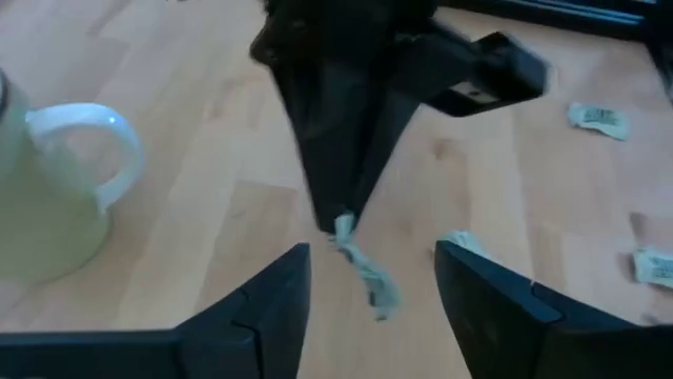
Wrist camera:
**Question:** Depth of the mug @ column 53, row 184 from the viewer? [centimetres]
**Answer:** Relative to the camera, the mug @ column 53, row 184 sits at a depth of 17.1 centimetres.

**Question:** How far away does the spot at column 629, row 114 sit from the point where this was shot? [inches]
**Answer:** The spot at column 629, row 114 is at a depth of 13.7 inches.

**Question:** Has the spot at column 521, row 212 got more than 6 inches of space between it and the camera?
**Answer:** Yes.

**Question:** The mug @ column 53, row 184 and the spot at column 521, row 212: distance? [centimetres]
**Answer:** Straight-line distance, the mug @ column 53, row 184 to the spot at column 521, row 212: 31.4 centimetres.

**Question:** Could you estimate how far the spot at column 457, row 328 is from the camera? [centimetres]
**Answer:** The spot at column 457, row 328 sits 9.1 centimetres from the camera.

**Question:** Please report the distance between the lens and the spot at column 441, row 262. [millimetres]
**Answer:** The z-distance from the camera to the spot at column 441, row 262 is 101 millimetres.

